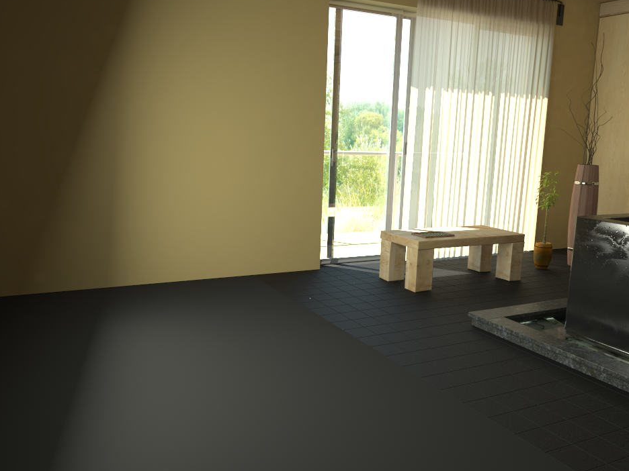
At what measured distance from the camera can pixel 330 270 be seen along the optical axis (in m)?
5.22

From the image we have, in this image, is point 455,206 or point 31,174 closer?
point 31,174

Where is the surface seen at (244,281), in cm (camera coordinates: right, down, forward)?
(-56, 37, 474)

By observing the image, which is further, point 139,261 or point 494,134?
point 494,134

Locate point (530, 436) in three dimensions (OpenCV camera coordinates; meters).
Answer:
(0.87, 0.81, 2.42)

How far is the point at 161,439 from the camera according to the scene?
2308 millimetres

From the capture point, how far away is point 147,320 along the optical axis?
3711 millimetres

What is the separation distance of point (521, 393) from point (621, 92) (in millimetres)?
4571

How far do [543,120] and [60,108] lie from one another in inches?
182

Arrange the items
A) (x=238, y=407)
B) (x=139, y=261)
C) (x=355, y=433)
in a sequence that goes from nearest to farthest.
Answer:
(x=355, y=433) → (x=238, y=407) → (x=139, y=261)

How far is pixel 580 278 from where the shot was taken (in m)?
3.52

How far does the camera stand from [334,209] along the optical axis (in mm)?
5410

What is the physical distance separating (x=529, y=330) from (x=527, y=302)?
0.94 meters

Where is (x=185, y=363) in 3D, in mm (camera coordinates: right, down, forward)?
(-660, 653, 3055)

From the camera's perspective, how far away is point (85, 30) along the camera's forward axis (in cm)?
407

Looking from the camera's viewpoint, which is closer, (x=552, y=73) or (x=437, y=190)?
(x=437, y=190)

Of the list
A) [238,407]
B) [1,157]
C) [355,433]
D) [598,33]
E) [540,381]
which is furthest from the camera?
[598,33]

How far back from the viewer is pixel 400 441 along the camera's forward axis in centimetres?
235

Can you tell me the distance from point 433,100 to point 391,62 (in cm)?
52

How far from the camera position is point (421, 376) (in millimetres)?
2979

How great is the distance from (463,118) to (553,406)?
3.54 meters

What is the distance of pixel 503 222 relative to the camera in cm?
613

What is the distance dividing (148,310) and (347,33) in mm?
2931
